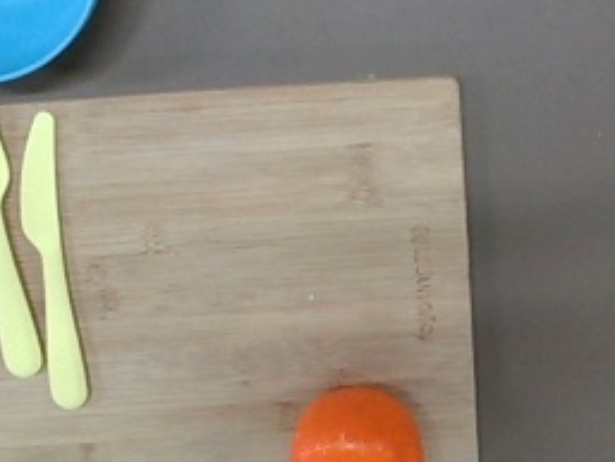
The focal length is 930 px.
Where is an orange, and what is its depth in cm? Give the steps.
Location: (355, 456)
Edge pixels: (293, 456), (422, 456)
Span in pixels = 422 - 293 = 129 px
True span ≈ 7.0 cm
Depth = focal length × true span / span in pixels = 930 × 7.0 / 129 = 50.5 cm
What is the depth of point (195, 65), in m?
0.53
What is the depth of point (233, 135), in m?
0.53
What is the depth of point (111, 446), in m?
0.55
